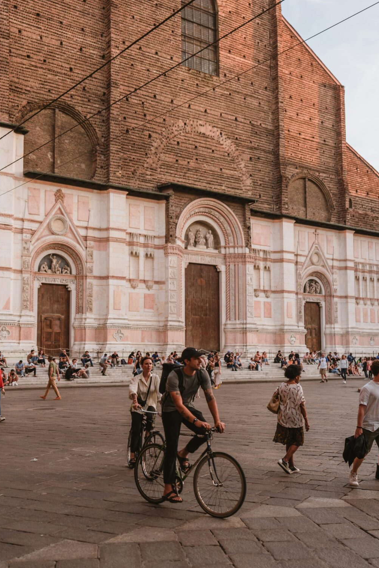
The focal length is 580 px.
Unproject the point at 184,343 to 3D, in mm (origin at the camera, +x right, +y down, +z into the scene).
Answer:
(-251, 2755, 26990)

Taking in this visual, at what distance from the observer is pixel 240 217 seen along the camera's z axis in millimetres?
29409

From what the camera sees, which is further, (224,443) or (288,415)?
(224,443)

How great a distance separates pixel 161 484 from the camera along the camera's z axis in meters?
5.45

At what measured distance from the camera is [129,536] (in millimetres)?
4338

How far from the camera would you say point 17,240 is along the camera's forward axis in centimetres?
2336

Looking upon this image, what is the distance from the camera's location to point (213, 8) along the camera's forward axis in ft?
100

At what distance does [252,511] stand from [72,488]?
1.93 metres

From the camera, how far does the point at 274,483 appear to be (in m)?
6.11

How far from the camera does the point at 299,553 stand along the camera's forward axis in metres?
3.99

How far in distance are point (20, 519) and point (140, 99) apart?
24.4m

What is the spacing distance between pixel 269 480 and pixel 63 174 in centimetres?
2083

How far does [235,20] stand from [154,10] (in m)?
5.18

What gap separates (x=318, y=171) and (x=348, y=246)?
462 cm

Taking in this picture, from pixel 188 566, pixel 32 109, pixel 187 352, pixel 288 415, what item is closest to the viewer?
pixel 188 566

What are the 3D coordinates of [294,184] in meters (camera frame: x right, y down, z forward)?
(5.80, -5.51, 32.39)

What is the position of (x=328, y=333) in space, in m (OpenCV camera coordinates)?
(7.76, 2.78, 32.53)

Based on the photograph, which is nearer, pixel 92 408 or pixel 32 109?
pixel 92 408

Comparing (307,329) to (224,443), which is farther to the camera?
(307,329)

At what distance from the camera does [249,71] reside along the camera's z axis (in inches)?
1221

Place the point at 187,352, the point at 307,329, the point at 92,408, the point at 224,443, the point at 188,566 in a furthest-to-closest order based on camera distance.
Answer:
the point at 307,329 > the point at 92,408 > the point at 224,443 > the point at 187,352 > the point at 188,566

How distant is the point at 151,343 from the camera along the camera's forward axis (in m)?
26.0

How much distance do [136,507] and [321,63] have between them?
3351cm
